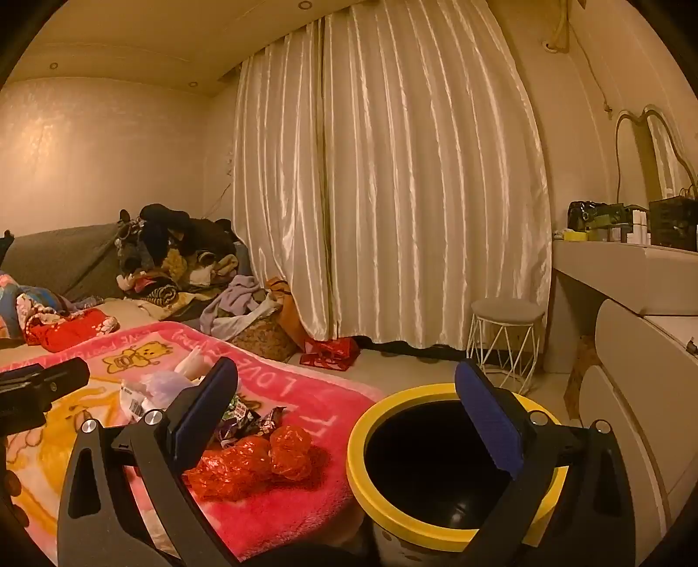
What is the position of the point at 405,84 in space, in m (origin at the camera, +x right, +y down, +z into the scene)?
(0.340, -1.184, 1.212)

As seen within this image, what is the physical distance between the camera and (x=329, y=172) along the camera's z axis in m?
1.536

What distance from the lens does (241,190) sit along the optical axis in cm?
191.6

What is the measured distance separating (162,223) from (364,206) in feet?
4.496

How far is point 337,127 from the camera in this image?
1457 millimetres

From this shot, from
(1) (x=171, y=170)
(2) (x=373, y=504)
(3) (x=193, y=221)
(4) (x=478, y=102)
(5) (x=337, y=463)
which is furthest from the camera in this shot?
(1) (x=171, y=170)

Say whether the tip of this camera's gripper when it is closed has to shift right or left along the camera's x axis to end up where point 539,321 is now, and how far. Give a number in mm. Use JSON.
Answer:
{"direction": "right", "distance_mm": 810}

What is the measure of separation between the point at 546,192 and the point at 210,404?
1.482 meters

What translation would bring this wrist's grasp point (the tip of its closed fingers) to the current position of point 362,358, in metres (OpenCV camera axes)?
(0.093, 0.416, 1.522)

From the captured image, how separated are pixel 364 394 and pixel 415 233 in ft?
3.610

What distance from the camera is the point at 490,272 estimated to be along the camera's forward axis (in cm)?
126.5

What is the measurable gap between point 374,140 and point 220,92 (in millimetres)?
2245

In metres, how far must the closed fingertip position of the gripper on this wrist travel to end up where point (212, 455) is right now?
0.220

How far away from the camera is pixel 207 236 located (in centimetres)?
178.9

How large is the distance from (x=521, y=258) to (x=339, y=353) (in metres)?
1.152

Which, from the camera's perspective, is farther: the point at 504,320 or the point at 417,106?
the point at 417,106

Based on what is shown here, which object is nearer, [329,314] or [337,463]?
[337,463]

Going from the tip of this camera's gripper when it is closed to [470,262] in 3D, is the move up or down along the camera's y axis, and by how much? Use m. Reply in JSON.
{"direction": "up", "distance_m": 0.160}

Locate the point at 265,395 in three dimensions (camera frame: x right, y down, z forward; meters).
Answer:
(-0.141, 0.188, 0.421)

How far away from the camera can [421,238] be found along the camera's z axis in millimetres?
1370

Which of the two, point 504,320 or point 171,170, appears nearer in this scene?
point 504,320

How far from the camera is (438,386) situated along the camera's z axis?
37.5cm

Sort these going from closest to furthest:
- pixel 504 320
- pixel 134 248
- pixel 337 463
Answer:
pixel 337 463, pixel 504 320, pixel 134 248

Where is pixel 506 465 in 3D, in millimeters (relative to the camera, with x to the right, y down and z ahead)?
(51, 58, 61)

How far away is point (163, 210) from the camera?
1.551m

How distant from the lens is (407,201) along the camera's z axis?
4.478 ft

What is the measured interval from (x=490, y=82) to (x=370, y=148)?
84.5cm
